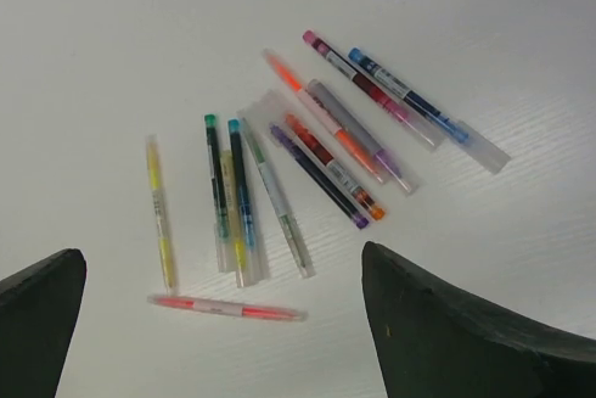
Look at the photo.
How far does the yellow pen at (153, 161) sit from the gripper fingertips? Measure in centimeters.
31.9
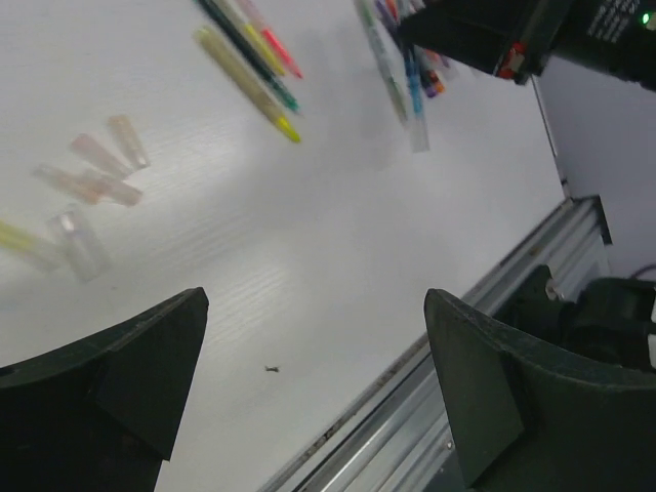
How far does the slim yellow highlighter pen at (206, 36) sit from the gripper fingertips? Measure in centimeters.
22.7
